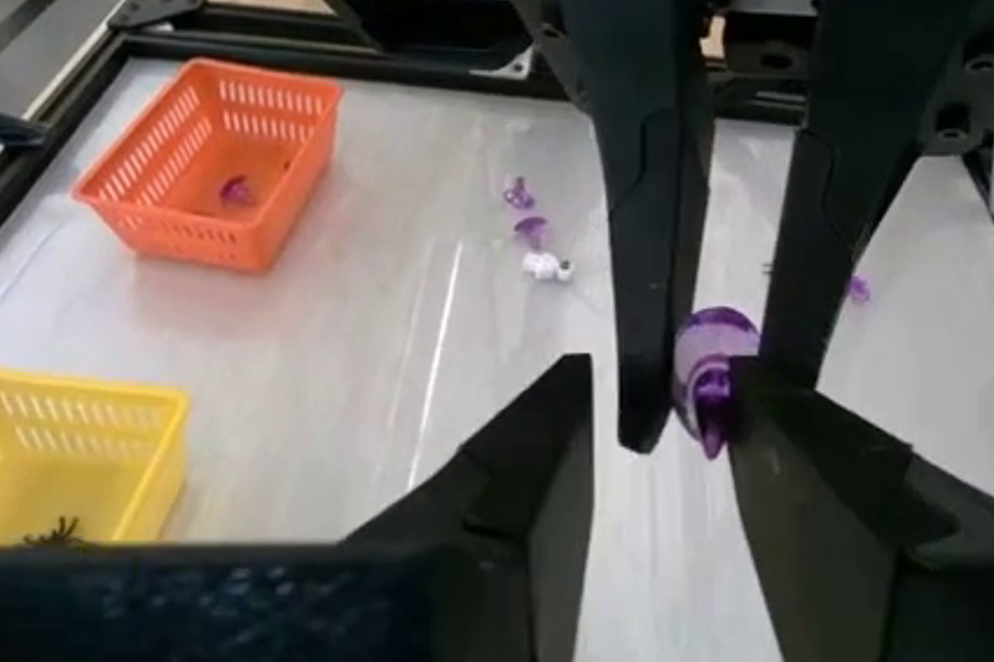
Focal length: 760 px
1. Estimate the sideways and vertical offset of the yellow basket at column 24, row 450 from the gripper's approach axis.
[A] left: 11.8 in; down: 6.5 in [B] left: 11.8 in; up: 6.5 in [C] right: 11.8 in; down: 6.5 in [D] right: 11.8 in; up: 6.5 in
[A] left: 11.8 in; down: 6.5 in
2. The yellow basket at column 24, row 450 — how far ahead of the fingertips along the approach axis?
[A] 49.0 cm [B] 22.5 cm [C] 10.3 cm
[B] 22.5 cm
